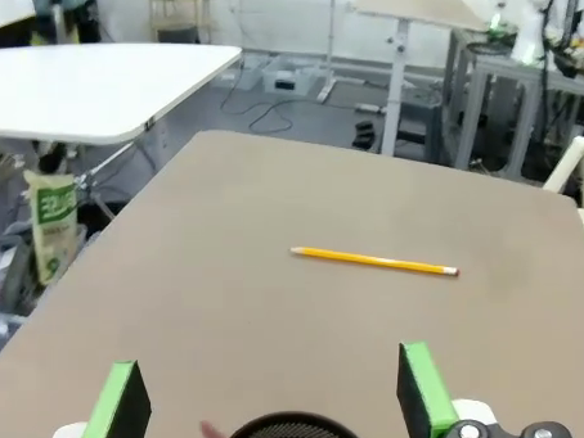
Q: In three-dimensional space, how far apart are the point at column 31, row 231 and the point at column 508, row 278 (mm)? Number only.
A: 1685
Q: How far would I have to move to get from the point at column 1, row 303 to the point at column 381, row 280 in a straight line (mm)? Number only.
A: 1379
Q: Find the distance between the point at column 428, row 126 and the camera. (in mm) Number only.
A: 2325
